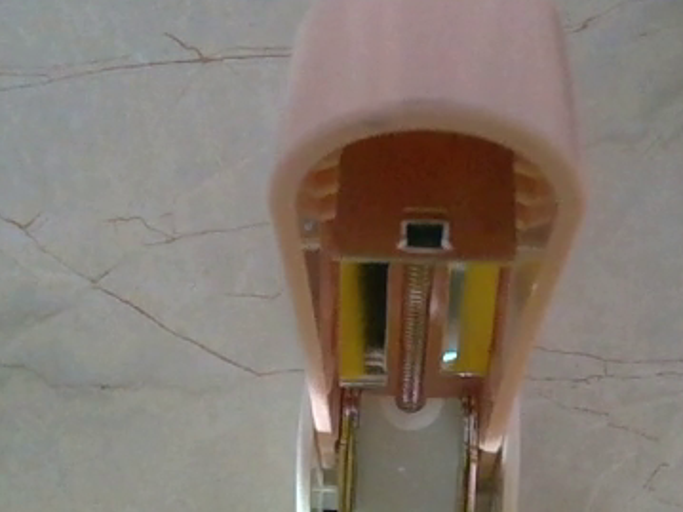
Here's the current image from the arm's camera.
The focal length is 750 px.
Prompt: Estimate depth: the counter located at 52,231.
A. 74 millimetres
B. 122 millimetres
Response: B. 122 millimetres

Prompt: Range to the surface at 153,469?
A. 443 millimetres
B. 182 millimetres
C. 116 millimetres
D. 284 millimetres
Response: C. 116 millimetres

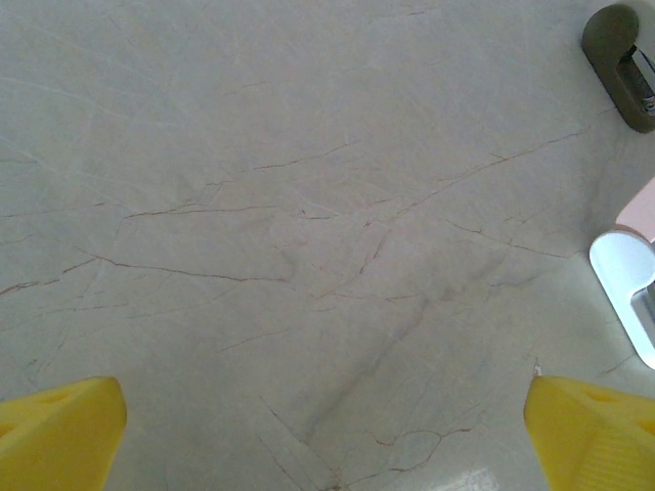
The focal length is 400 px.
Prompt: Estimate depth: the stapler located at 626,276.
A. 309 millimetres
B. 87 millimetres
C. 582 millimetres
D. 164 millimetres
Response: D. 164 millimetres

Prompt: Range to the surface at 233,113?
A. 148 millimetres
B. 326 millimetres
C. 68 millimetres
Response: A. 148 millimetres

